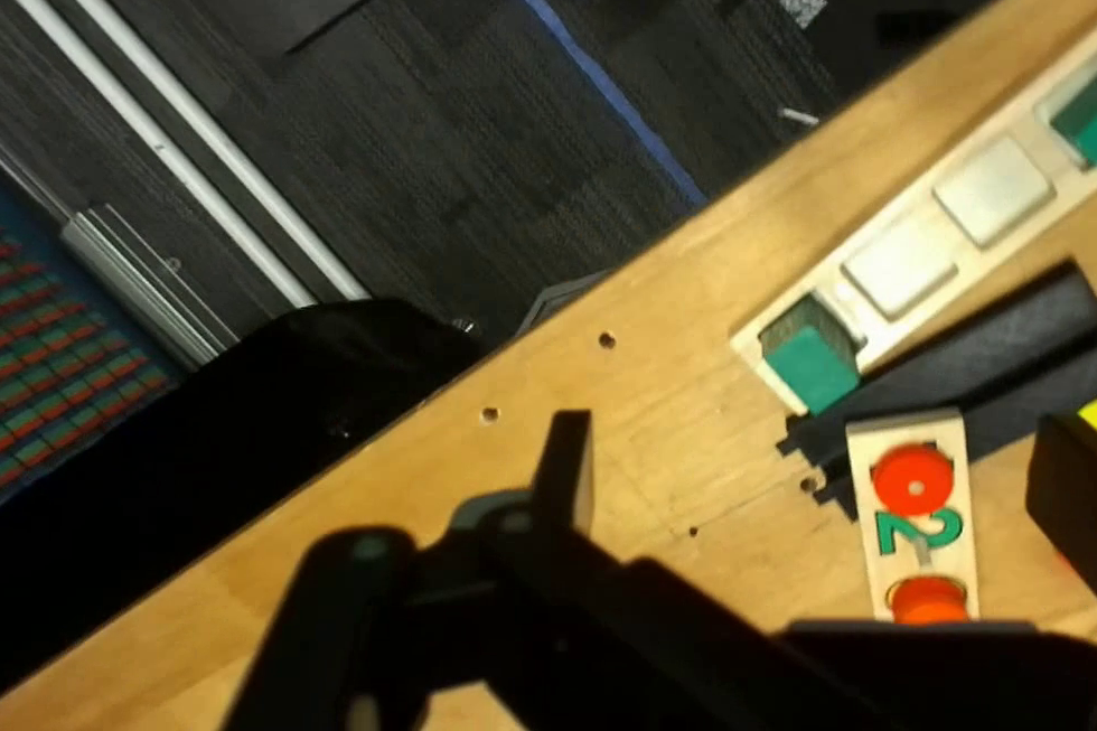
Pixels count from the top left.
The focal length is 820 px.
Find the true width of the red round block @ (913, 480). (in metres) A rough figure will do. 0.04 metres.
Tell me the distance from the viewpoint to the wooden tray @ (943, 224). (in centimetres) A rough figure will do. 36 centimetres.
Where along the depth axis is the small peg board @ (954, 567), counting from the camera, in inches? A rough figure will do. 16 inches.
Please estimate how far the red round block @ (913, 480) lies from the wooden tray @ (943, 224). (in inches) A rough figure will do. 5 inches.
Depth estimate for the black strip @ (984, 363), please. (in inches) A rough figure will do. 15 inches.
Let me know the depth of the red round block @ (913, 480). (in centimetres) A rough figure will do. 38 centimetres.
